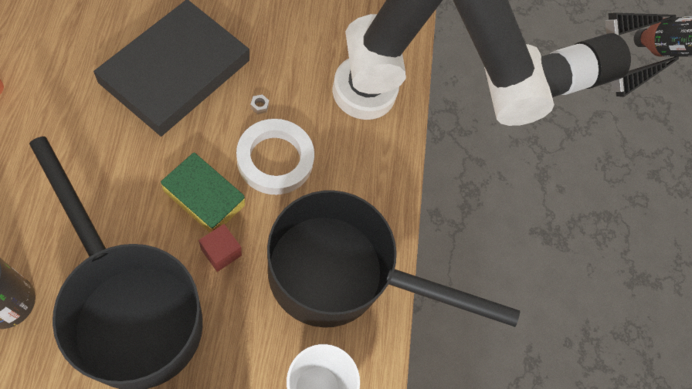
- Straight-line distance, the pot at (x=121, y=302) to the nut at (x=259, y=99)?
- 14.5in.
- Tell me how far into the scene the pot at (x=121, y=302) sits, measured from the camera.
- 34.0in.
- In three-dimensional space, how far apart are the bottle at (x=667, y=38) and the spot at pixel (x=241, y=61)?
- 26.0in.
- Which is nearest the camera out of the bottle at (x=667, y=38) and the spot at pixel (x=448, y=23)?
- The bottle at (x=667, y=38).
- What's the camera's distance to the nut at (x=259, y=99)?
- 39.7in.
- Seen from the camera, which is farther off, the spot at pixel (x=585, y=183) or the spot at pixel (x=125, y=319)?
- The spot at pixel (x=585, y=183).
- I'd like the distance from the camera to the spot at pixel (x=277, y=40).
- 41.9in.
